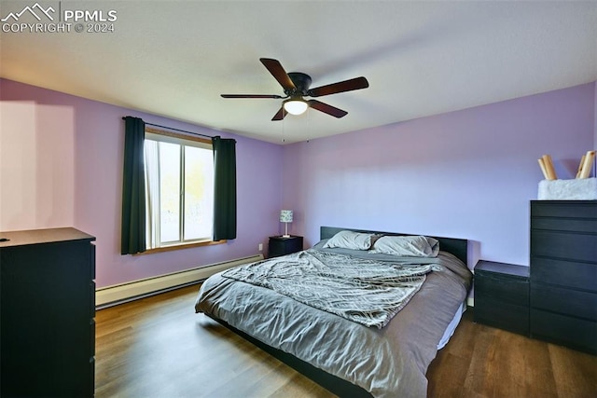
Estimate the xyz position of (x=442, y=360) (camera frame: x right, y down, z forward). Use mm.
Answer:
(1165, 1304, 2021)

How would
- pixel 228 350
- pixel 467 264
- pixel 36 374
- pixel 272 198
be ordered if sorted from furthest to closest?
pixel 272 198
pixel 467 264
pixel 228 350
pixel 36 374

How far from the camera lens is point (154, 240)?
11.3 ft

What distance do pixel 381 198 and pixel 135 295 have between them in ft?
11.8

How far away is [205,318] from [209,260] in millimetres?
1400

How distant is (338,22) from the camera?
5.28ft

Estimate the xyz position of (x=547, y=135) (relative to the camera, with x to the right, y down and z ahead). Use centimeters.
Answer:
(263, -67, 264)

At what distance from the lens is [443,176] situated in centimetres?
328

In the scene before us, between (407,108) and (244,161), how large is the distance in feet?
8.94

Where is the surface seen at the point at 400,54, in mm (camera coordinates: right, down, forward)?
(801, -1134, 1961)

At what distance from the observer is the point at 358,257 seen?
10.5 ft

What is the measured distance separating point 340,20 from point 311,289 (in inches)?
78.4

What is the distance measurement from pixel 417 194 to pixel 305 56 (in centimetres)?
245

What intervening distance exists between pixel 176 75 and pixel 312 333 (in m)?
2.46

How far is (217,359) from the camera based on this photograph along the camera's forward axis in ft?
6.61

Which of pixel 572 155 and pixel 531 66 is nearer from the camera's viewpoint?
pixel 531 66

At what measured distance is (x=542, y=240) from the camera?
2.34 m

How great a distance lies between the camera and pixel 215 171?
157 inches

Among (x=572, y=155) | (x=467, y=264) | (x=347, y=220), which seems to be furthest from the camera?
(x=347, y=220)

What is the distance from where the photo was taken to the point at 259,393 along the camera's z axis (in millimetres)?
1667

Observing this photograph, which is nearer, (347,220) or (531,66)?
(531,66)

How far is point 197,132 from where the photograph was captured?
152 inches

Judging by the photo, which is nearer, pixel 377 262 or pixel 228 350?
pixel 228 350
